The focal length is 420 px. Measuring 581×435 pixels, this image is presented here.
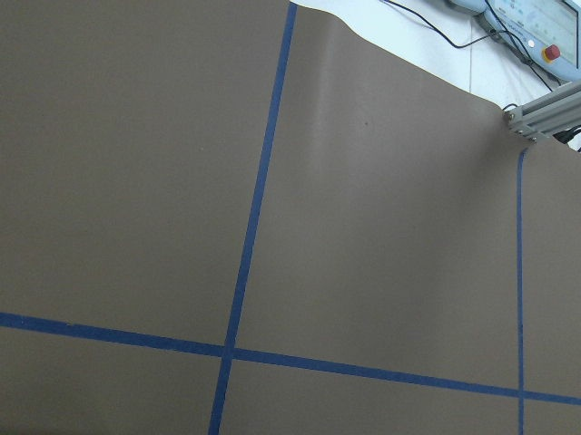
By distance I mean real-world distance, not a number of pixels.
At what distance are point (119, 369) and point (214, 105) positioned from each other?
25.9cm

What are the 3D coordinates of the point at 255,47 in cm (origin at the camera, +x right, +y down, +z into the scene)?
(-3.9, -18.8, 46.1)

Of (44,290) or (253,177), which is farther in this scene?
(253,177)

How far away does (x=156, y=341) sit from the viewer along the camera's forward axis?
0.359m

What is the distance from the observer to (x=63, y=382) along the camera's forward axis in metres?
0.323

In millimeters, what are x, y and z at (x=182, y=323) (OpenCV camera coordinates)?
(-96, 92, 371)

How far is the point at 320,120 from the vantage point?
0.481 m

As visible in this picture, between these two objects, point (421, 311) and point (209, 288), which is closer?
point (209, 288)

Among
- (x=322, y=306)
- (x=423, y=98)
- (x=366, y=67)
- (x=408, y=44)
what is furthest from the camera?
(x=408, y=44)

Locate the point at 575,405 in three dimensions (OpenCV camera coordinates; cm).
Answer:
(39.6, 26.0, 58.4)

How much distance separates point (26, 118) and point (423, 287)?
439 millimetres

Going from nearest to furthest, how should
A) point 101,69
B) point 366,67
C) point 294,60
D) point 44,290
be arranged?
1. point 44,290
2. point 101,69
3. point 294,60
4. point 366,67

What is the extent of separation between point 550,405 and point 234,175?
51.9 cm

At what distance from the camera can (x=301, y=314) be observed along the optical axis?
425 mm

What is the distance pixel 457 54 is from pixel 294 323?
2.081 ft

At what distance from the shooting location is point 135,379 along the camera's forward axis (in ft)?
1.136

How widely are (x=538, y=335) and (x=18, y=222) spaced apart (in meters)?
0.627

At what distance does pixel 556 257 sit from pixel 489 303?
170 mm

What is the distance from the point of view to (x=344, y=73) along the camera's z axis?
20.11 inches

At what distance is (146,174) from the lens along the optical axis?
1.253 ft

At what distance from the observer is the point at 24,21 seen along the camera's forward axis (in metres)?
0.360

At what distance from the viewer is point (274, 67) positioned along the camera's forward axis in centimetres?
46.7

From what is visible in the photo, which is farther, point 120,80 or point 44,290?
point 120,80
